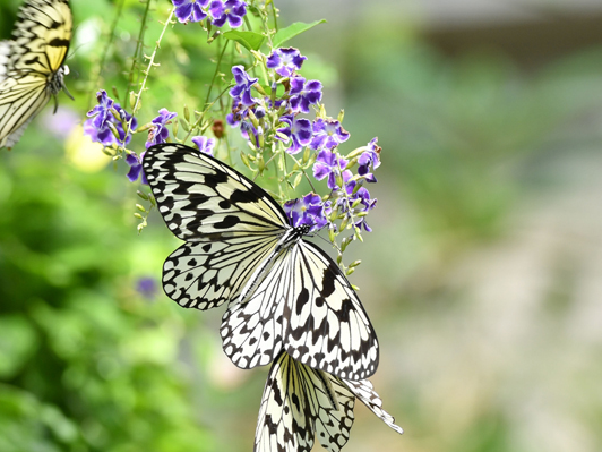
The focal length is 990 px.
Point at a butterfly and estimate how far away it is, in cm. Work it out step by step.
Location: (256, 269)
Edge pixels: (145, 155), (362, 377)
Span in pixels = sqrt((362 - 145)^2 + (377 - 155)^2) = 310 px
Real span: about 11.0 cm
Depth = focal length * real span / span in pixels = 990 * 11.0 / 310 = 35.1 cm
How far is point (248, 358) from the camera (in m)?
0.338
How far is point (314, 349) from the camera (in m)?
0.339
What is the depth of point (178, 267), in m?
0.356
